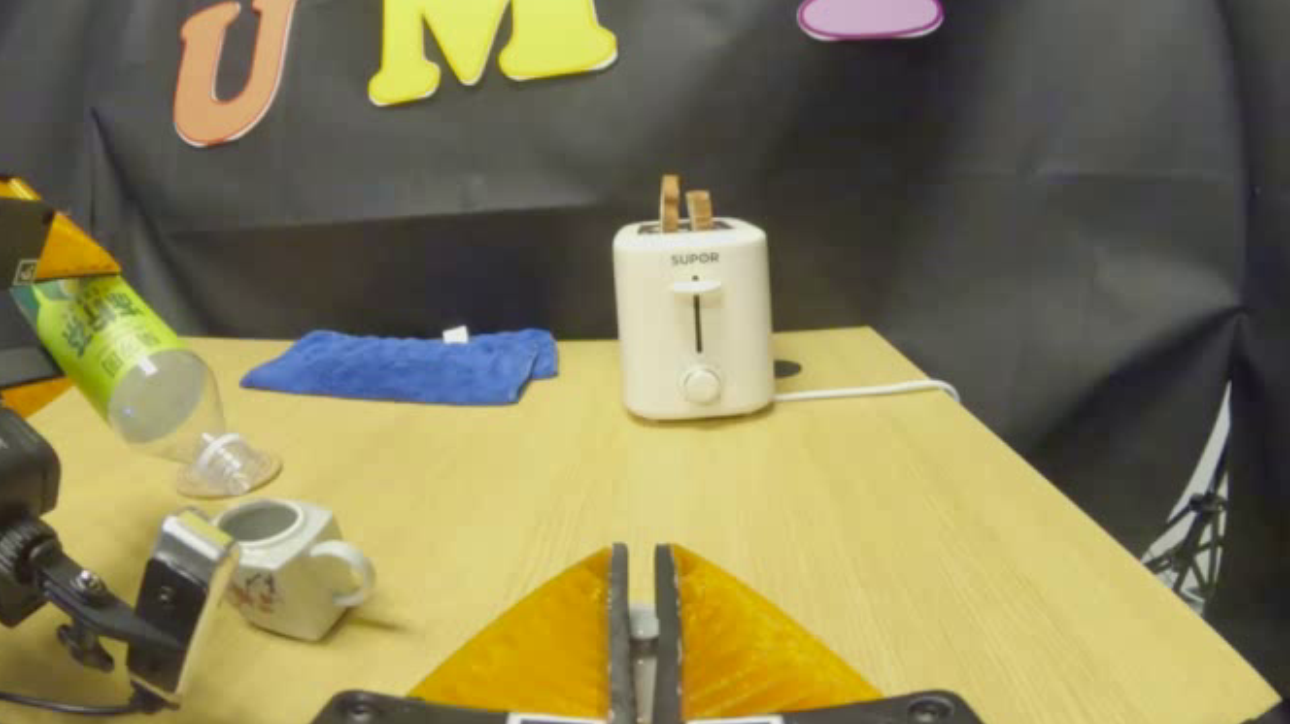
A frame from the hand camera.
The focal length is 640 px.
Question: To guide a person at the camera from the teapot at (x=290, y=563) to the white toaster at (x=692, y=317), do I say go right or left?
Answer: Right

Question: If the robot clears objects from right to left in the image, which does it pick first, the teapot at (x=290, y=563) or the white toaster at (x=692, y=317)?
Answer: The white toaster

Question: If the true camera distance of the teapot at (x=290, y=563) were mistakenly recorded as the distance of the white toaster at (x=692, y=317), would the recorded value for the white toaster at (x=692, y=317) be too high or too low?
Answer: Too low

